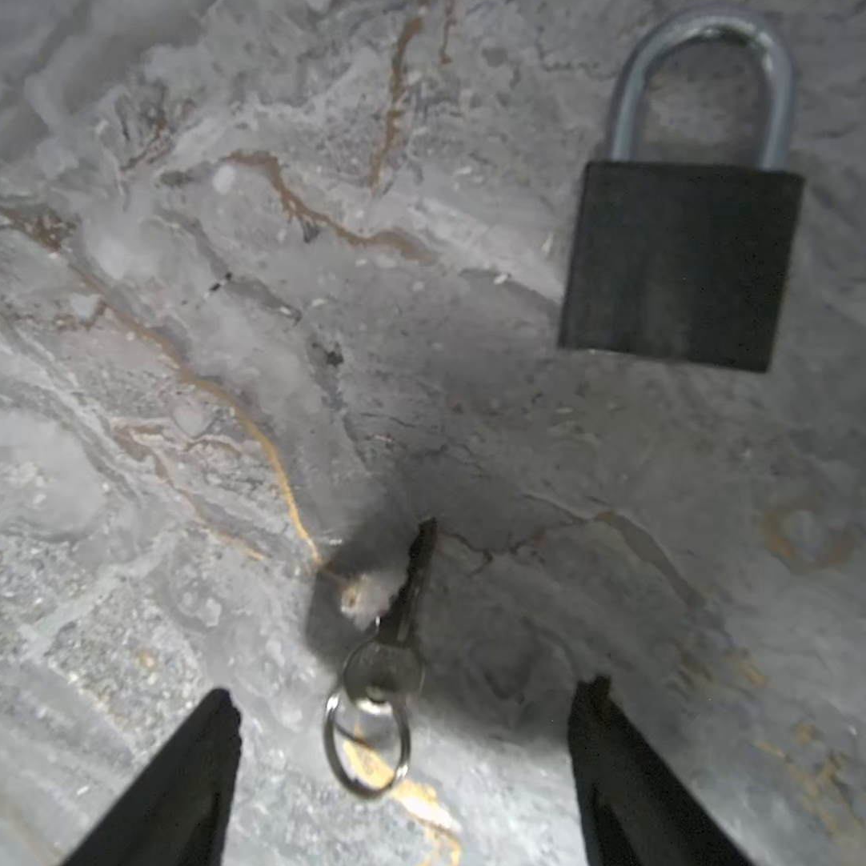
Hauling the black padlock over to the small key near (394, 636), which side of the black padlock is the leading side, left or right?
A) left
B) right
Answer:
A
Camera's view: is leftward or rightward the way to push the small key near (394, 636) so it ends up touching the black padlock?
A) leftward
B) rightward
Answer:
B
